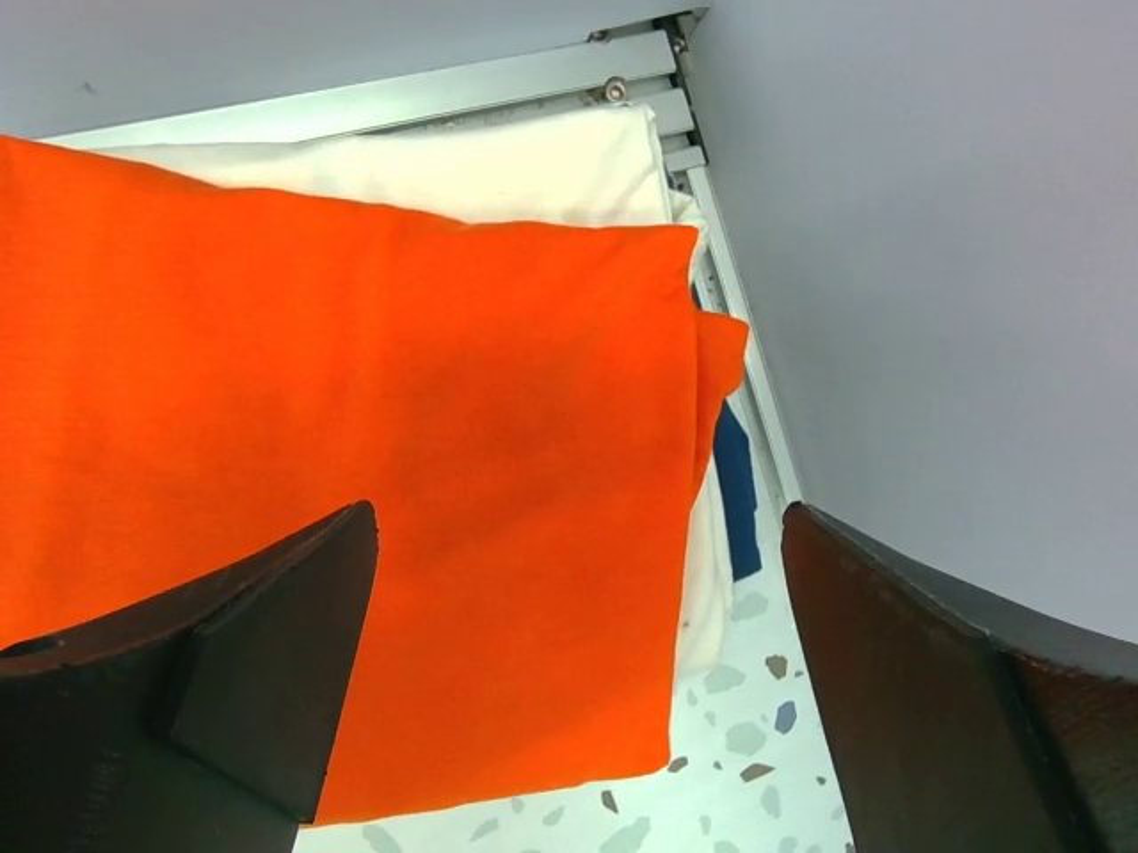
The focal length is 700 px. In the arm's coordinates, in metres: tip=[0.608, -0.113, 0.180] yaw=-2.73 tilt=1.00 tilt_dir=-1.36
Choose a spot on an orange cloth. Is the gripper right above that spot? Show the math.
Orange cloth: at (235, 363)
Going straight down, the gripper lands at: (494, 513)
Error right in the picture ≈ -0.085 m
Error up in the picture ≈ 0.048 m
Picture right, in the arm's axes = (cos(yaw), sin(yaw)) = (cos(-2.73), sin(-2.73)) = (-0.916, -0.400)
Picture up, in the arm's axes = (-sin(yaw), cos(yaw)) = (0.400, -0.916)
Move = error right * picture right + error up * picture up = -0.085 * (-0.916, -0.400) + 0.048 * (0.400, -0.916) = (0.097, -0.010) m
New position = tip + move = (0.608, -0.113) + (0.097, -0.010) = (0.705, -0.123) m
Distance to move = sqrt(0.097^2 + (-0.010)^2) = 0.098 m
Lined up (within 0.02 m)? 0.098 >= 0.02, so no
